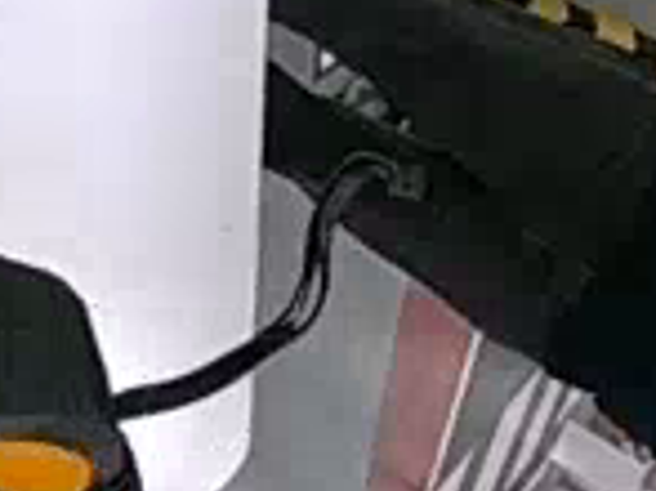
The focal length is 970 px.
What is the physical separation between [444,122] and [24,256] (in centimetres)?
66.6

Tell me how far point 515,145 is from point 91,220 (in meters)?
0.610

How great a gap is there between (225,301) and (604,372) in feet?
1.581

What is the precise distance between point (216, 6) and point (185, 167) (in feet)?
0.326

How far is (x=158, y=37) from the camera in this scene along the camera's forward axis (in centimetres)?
51.1

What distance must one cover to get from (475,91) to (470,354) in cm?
382.9

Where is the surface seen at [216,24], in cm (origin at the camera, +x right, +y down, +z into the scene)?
(-6.2, -12.0, 54.5)

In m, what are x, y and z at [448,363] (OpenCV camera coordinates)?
(0.570, 0.571, 4.598)

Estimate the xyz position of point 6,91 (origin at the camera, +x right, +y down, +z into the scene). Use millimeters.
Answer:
(-145, -69, 442)

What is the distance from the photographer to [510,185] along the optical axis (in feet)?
3.445

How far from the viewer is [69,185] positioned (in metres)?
0.507

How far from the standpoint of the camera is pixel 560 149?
1019 mm

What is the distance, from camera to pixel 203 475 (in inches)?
33.01

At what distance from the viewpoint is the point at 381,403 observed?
13.367 feet

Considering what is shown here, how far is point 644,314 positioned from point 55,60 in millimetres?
694

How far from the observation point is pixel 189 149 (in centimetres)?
58.4

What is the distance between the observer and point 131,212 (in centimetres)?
56.5

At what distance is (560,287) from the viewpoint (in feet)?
3.413
